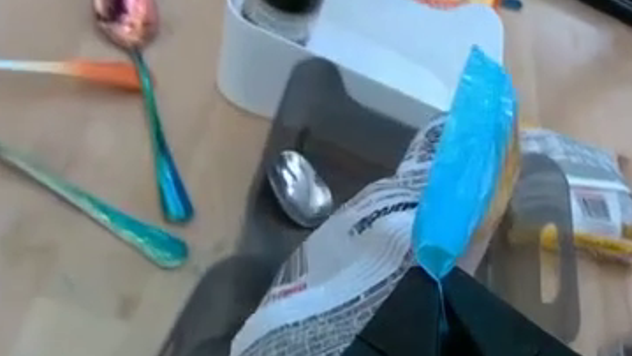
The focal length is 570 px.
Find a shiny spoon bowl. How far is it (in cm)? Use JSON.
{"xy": [298, 187], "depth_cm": 36.3}
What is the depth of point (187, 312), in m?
0.31
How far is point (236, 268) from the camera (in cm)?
33.6
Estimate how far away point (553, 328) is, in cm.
32.9
